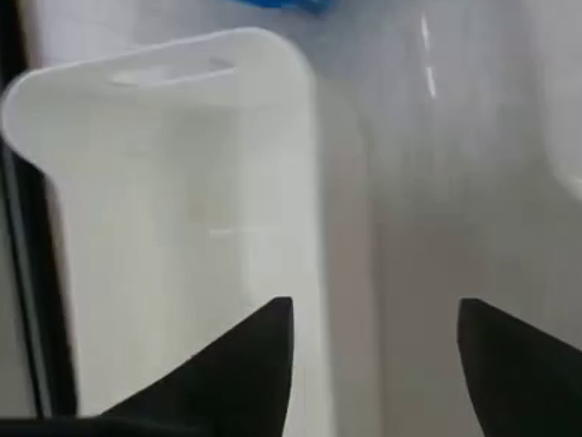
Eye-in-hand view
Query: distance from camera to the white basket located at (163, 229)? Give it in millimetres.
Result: Around 277 mm.
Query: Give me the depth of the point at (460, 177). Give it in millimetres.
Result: 206 mm.
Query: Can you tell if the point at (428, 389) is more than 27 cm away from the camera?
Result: No
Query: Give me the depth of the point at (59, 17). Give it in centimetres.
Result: I'd say 30.0 cm.
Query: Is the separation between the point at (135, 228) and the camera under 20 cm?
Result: No
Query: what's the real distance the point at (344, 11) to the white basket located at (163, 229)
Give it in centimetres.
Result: I'd say 14.9 cm.
